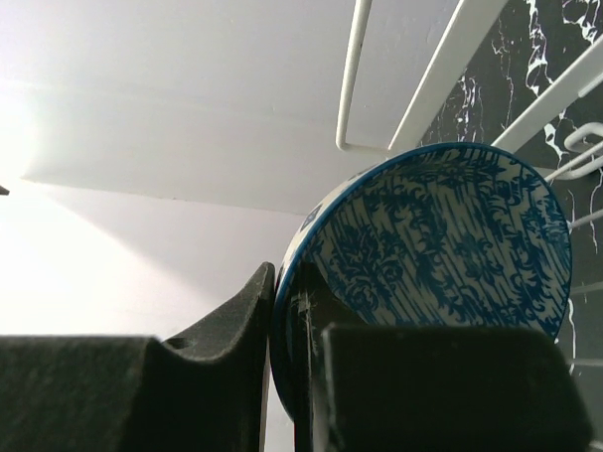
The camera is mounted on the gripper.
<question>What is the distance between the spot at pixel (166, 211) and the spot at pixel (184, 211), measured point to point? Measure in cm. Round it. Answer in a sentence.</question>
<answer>The spot at pixel (184, 211) lies at a distance from the spot at pixel (166, 211) of about 5 centimetres.</answer>
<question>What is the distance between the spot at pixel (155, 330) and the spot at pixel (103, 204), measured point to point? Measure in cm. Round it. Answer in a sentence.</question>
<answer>The spot at pixel (103, 204) lies at a distance from the spot at pixel (155, 330) of about 36 centimetres.</answer>
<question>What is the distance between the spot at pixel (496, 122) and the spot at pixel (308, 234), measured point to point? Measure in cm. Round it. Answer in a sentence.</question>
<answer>The spot at pixel (308, 234) lies at a distance from the spot at pixel (496, 122) of about 29 centimetres.</answer>
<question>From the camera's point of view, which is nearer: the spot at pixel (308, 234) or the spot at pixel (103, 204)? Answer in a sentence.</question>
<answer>In the comparison between the spot at pixel (308, 234) and the spot at pixel (103, 204), the closer to the camera is the spot at pixel (308, 234).</answer>
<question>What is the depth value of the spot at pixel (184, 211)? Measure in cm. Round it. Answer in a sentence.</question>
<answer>The spot at pixel (184, 211) is at a depth of 101 centimetres.</answer>
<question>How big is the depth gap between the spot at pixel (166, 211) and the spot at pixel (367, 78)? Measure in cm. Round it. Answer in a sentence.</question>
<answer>Measured from the camera, the spot at pixel (166, 211) sits behind the spot at pixel (367, 78) by 49 centimetres.</answer>
